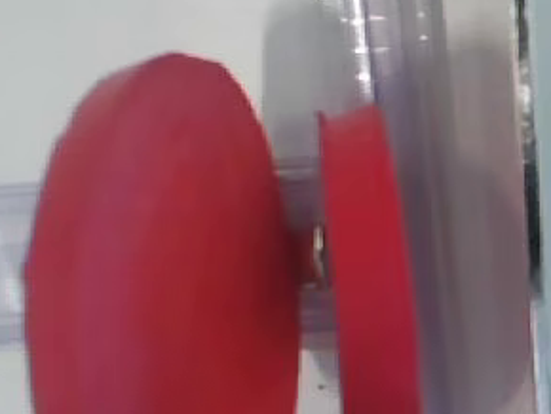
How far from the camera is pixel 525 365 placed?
0.578ft

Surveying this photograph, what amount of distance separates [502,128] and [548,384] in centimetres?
5.2

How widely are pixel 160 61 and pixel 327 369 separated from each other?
8.6 centimetres

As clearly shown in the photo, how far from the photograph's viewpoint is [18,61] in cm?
18.7

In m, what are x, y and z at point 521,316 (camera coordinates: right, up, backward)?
(0.047, -0.021, -0.173)

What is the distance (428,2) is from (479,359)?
0.069m

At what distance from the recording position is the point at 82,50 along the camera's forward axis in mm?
183

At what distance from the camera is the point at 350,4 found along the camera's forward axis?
0.166 meters

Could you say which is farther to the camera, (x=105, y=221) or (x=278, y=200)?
(x=278, y=200)

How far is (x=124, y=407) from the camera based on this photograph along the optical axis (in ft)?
0.345

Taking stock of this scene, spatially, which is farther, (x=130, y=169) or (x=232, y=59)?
(x=232, y=59)

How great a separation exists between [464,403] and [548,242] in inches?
1.50

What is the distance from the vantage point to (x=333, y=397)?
0.193 m

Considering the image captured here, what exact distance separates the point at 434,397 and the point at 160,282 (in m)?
0.087

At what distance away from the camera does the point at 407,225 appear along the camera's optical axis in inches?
6.87

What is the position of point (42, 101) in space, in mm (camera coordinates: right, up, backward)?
(-45, 20, -188)

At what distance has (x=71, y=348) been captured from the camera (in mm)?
102

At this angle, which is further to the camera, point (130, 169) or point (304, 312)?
point (304, 312)

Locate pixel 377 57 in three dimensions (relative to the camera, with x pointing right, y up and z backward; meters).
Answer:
(0.018, 0.027, -0.168)

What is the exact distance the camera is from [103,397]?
0.103 metres

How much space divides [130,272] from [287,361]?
61 millimetres
